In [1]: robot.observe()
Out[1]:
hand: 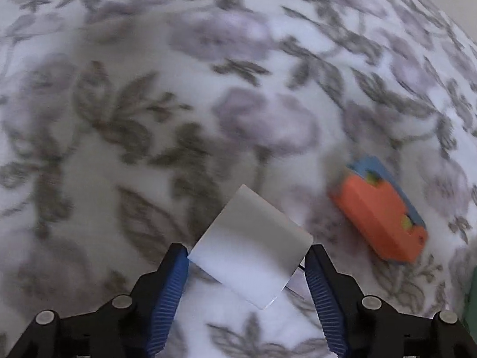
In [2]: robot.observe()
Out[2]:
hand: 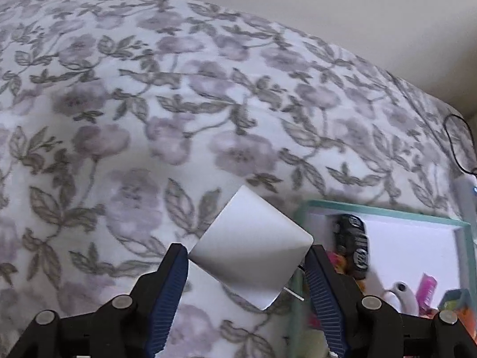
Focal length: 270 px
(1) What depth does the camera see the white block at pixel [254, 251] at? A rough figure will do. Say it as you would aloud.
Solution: four inches
